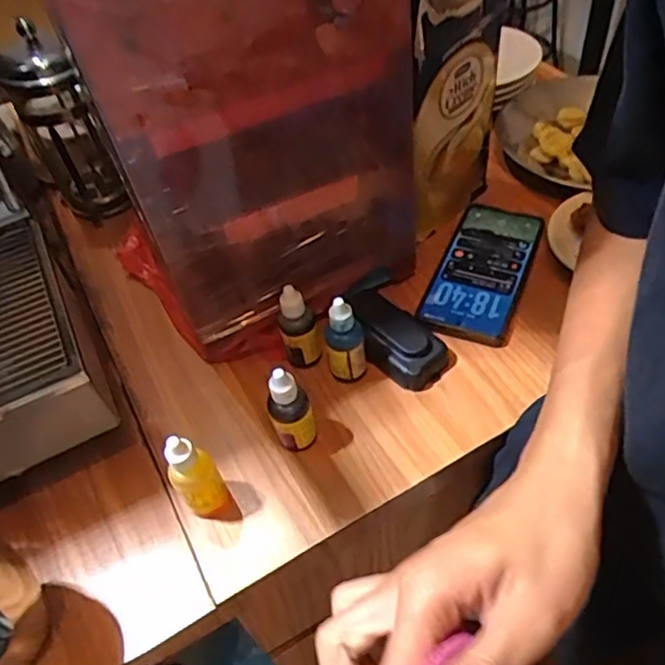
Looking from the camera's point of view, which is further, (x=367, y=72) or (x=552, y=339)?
(x=552, y=339)

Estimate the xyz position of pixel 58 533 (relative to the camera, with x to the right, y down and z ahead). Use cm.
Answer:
(-20.0, 14.7, 45.0)

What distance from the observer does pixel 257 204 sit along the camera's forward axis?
44.8 cm

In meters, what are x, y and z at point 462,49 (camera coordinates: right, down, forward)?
(0.106, -0.230, 0.500)

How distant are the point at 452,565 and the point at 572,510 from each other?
58mm

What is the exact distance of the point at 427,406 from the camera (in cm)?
48.6

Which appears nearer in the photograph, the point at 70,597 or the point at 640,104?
the point at 640,104

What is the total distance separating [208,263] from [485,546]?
292 mm

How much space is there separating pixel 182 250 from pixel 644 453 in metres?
0.318

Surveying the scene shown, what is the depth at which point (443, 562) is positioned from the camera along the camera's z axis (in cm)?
25.6

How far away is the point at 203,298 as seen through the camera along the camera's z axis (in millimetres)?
476

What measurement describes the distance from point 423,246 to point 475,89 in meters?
0.149

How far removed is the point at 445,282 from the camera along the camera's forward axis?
21.70 inches

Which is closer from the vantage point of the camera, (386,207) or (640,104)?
(640,104)

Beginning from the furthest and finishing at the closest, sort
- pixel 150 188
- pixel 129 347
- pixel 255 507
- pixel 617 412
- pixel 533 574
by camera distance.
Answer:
pixel 129 347 → pixel 255 507 → pixel 150 188 → pixel 617 412 → pixel 533 574

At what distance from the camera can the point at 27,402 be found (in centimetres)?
39.8

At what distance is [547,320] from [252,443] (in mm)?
266

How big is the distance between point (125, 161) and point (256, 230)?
0.110 meters

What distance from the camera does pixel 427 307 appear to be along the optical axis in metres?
0.530

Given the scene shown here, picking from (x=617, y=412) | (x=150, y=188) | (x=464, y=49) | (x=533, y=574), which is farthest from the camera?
(x=464, y=49)

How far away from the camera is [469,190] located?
2.048 feet

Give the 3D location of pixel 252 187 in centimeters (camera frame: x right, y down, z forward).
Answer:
(-5.7, -10.3, 43.6)

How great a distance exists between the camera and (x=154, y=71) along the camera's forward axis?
0.341 meters
